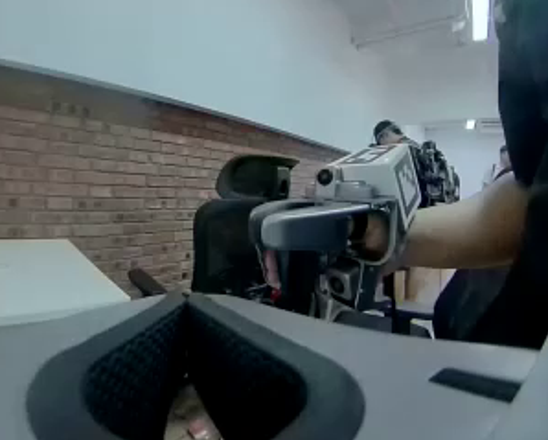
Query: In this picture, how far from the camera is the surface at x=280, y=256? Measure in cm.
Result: The depth is 27.5 cm.
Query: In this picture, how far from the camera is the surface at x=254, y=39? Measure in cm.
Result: The depth is 155.0 cm.
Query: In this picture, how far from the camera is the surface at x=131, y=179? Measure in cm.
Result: The depth is 116.9 cm.
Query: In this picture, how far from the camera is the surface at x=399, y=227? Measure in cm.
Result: The depth is 27.9 cm.
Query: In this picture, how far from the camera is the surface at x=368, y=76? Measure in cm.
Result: The depth is 353.0 cm.
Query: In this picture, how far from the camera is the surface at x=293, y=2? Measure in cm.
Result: The depth is 190.3 cm.
